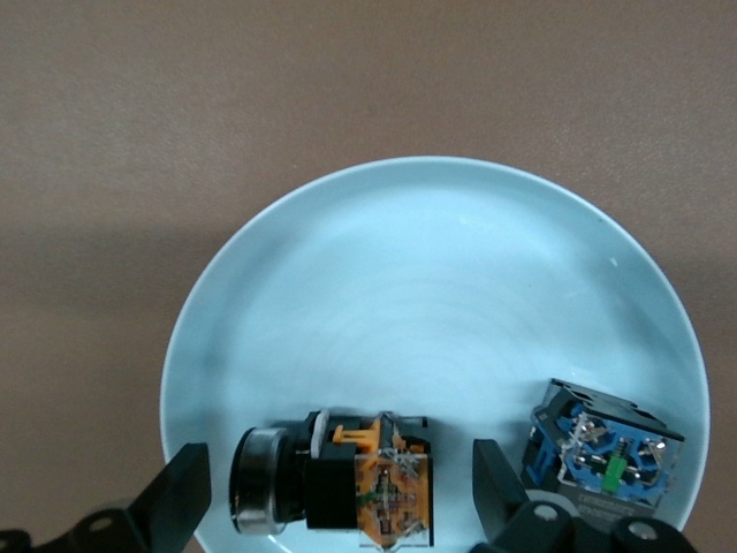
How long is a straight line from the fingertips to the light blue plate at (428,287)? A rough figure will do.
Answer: Roughly 7 cm.
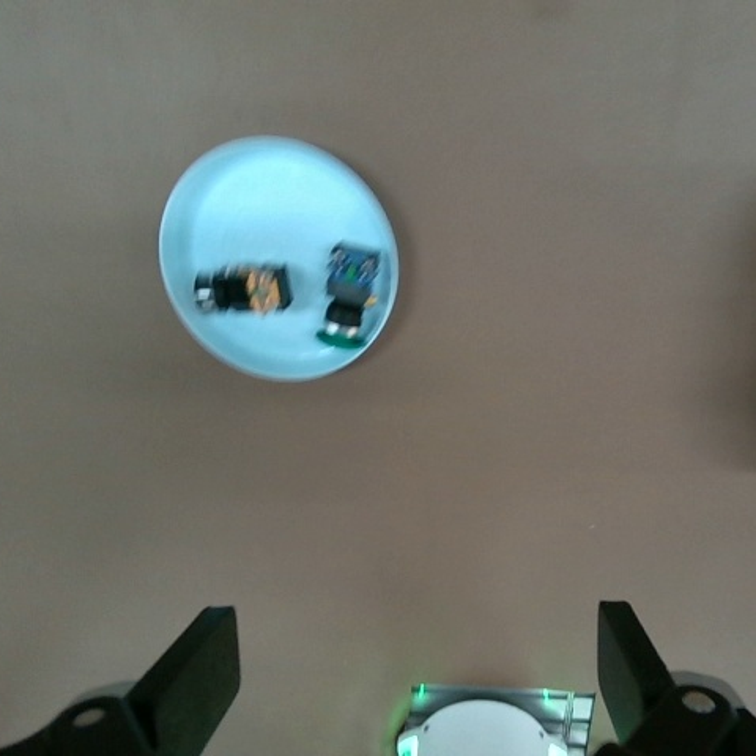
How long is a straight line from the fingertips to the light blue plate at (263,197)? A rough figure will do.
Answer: Roughly 39 cm.
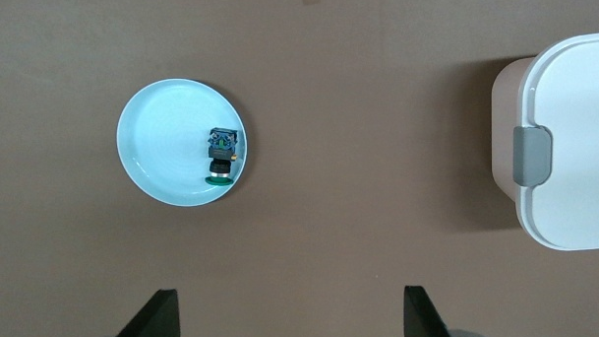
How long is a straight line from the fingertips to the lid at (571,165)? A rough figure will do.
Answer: Roughly 37 cm.
